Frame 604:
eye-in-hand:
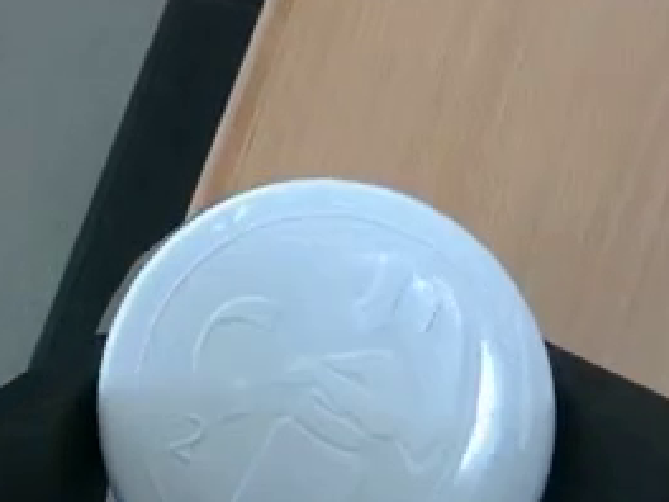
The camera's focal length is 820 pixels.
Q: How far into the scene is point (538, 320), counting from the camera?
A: 0.215 meters
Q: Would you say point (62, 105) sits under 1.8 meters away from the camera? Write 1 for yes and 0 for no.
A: 1
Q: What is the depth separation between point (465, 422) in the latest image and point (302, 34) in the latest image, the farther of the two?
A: 0.149 meters
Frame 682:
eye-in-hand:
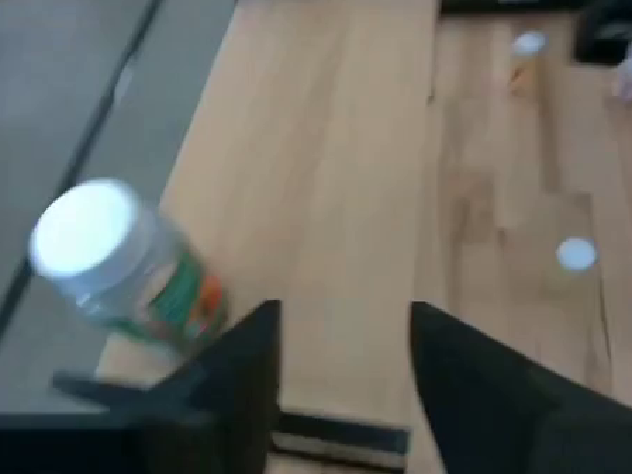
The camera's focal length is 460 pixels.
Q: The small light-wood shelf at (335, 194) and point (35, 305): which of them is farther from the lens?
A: point (35, 305)
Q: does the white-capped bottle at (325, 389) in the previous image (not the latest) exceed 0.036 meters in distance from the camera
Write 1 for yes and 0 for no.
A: 1
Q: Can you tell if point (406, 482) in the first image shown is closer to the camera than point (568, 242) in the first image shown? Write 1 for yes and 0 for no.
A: 1
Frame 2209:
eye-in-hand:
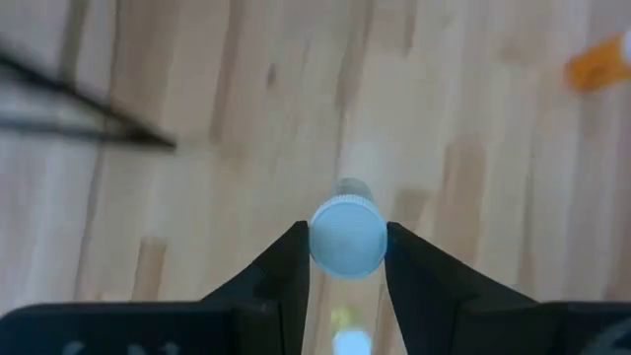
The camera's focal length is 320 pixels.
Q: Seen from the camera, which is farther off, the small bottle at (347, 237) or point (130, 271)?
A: point (130, 271)
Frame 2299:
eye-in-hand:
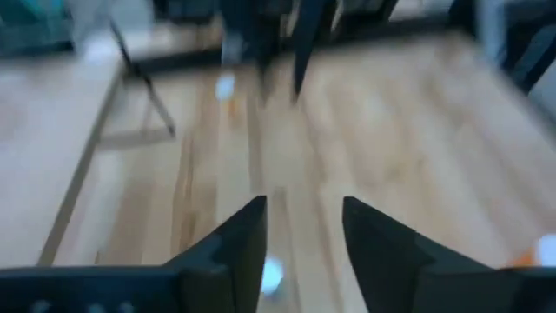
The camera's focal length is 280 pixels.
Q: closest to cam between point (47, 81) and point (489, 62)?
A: point (47, 81)
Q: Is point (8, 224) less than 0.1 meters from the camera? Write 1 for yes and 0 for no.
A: 0
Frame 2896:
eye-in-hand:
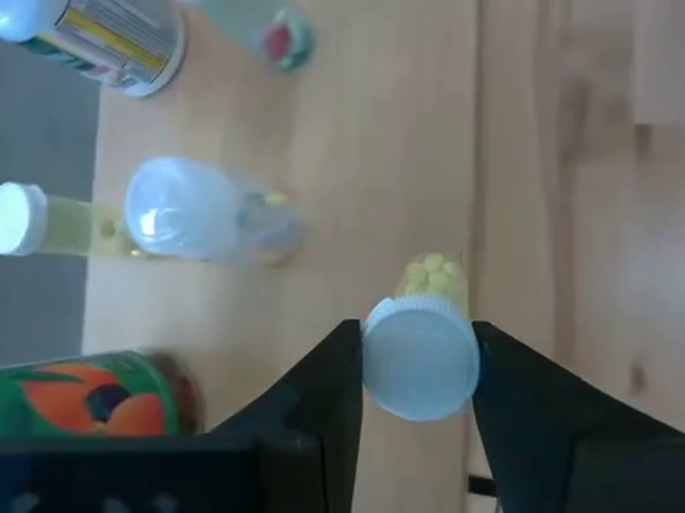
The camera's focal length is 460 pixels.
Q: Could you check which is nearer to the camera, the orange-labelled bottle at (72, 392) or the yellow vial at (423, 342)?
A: the yellow vial
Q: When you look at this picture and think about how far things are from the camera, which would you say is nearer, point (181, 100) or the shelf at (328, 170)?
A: the shelf at (328, 170)
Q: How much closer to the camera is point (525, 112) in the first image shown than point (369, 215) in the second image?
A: 0.083 meters
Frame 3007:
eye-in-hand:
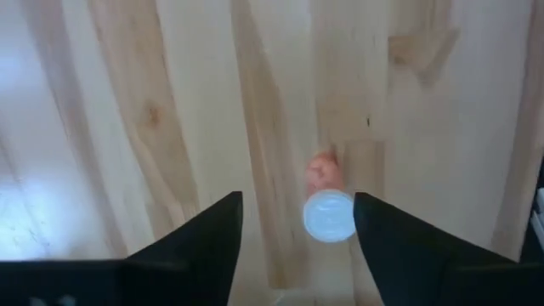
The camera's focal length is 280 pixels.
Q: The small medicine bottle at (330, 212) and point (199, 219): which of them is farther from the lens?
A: the small medicine bottle at (330, 212)
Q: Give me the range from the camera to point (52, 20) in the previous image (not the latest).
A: 0.177 meters
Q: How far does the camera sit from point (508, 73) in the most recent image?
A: 0.161 meters
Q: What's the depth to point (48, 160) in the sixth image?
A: 0.202 meters
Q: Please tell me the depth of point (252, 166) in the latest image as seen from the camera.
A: 0.193 meters
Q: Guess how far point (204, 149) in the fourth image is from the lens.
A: 0.411 meters
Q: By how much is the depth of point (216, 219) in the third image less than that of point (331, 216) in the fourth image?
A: 0.048 meters
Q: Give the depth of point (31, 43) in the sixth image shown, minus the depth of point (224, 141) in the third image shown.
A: -0.111 meters
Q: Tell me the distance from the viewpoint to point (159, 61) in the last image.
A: 0.174 meters
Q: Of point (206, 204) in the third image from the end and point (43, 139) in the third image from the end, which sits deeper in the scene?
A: point (206, 204) in the third image from the end
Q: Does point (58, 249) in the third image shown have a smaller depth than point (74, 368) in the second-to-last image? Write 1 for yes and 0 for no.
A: 0
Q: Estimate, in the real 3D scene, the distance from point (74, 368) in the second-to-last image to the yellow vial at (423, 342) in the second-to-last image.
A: 0.142 meters
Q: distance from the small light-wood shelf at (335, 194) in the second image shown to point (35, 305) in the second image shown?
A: 1.521 meters
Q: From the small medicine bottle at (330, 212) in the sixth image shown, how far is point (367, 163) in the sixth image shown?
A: 0.065 meters
